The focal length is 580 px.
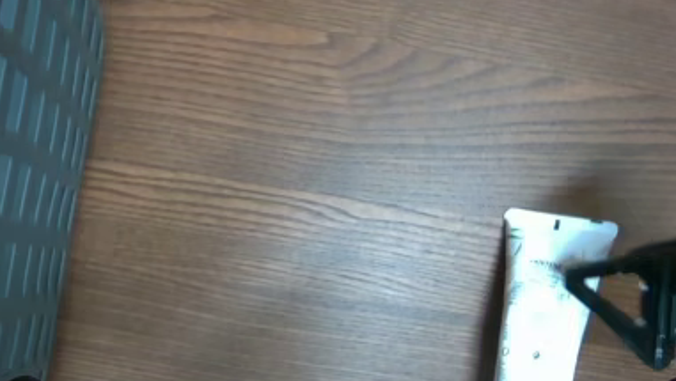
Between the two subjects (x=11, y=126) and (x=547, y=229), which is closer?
(x=11, y=126)

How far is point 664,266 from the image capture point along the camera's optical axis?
0.30m

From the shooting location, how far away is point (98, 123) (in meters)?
0.42

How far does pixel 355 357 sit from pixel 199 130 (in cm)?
19.8

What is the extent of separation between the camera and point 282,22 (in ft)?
1.44

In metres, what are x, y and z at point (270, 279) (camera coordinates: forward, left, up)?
(0.410, 0.048, -0.063)

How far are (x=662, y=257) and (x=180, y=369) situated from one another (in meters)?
0.31

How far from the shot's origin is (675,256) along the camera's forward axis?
302 mm

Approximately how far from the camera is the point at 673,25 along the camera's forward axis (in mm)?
467

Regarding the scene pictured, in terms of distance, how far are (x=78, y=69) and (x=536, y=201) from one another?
32.7cm

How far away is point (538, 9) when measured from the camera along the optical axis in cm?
45.9

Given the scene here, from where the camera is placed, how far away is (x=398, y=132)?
434 millimetres

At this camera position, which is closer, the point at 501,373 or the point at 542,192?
the point at 501,373

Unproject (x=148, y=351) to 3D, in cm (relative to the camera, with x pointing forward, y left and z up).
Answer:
(39.7, 13.1, -11.2)

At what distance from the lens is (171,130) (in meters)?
0.42

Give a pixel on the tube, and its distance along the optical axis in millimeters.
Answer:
(538, 357), 373 millimeters

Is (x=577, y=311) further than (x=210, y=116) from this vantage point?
No

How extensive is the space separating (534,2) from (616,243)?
20.0cm
